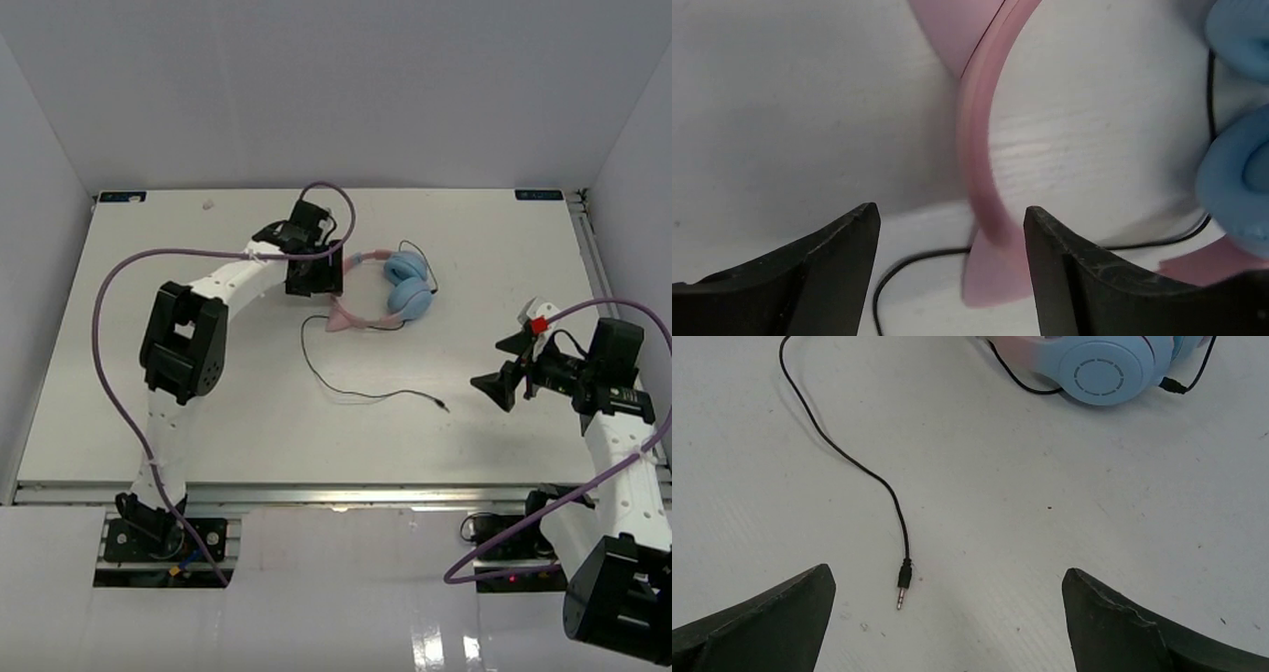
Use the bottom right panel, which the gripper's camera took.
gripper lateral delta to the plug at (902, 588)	Left 3.6cm
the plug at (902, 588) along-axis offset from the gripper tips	7.0cm
